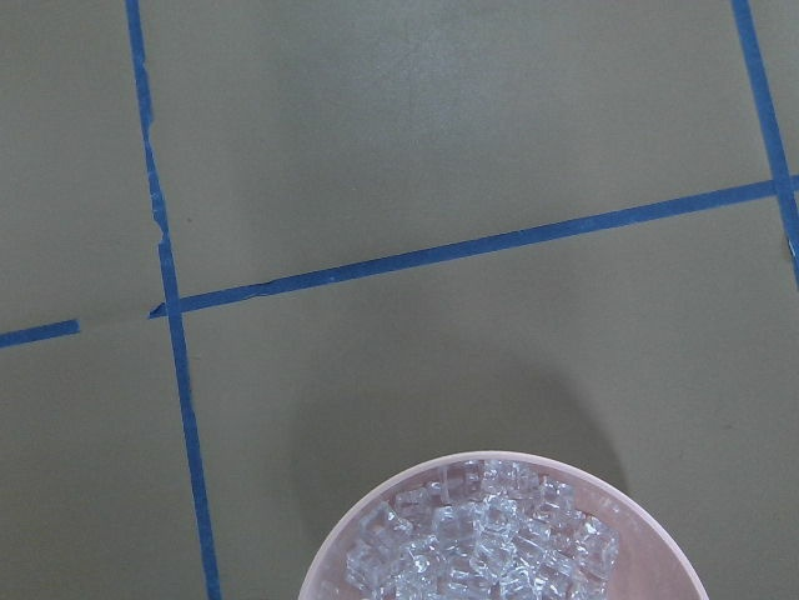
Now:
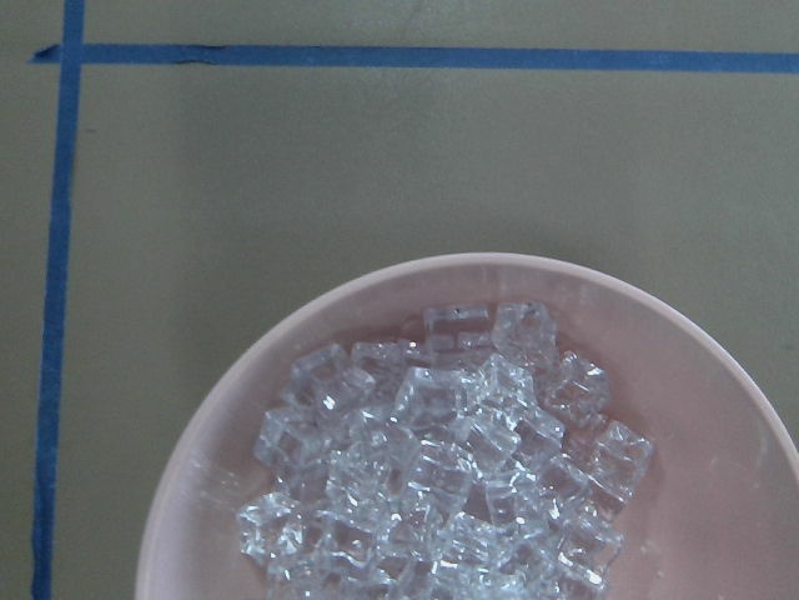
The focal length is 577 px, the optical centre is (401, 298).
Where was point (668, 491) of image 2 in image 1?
[634, 563]
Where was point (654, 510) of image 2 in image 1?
[629, 576]
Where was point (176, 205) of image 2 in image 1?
[262, 399]
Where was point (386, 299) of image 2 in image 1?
[404, 484]
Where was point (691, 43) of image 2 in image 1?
[609, 205]
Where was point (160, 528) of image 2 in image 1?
out of view
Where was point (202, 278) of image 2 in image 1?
[289, 447]
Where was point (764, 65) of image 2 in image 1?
[671, 209]
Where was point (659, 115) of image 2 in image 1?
[594, 266]
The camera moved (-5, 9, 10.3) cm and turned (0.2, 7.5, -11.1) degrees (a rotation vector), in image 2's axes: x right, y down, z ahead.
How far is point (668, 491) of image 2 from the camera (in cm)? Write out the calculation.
In image 1: (634, 563)
Lens distortion: small
With the camera's turn undone = (634, 563) rotated by (-0.2, -7.5, 11.1) degrees = (498, 587)
Parallax in x = 498 − 668 = -170 px
Pixels from centre = 498 − 401 = 97 px
Depth = (focal length × move right − pixels from centre × move ahead) ÷ parallax = (577 × (-5) − 97 × 10.3) ÷ (-170) = (-2885 − 999.1) ÷ (-170) = -3884.1 ÷ (-170) = 22.8 cm
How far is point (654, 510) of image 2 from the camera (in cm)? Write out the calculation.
In image 1: (629, 576)
Lens distortion: small
With the camera's turn undone = (629, 576) rotated by (-0.2, -7.5, 11.1) degrees = (491, 599)
Parallax in x = 491 − 654 = -163 px
Pixels from centre = 491 − 401 = 90 px
Depth = (focal length × move right − pixels from centre × move ahead) ÷ parallax = (577 × (-5) − 90 × 10.3) ÷ (-163) = (-2885 − 927) ÷ (-163) = -3812 ÷ (-163) = 23.4 cm
